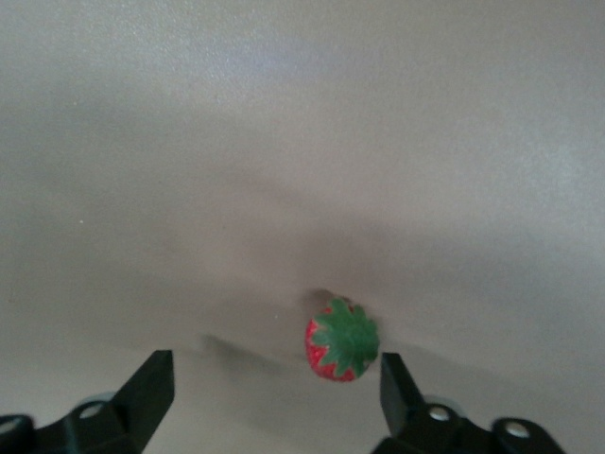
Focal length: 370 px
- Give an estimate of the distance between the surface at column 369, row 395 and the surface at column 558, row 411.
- 8.8 cm.
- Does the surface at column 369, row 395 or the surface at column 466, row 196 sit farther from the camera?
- The surface at column 369, row 395.
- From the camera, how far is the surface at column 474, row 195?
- 15.2 cm.
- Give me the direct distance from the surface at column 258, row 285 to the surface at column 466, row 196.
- 9.8 cm.
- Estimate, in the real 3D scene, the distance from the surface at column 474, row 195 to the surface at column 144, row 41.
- 14.9 cm.
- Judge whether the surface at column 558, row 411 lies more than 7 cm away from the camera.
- Yep.
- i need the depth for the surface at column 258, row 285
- 16.6 cm.
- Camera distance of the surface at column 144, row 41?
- 14.7 cm.
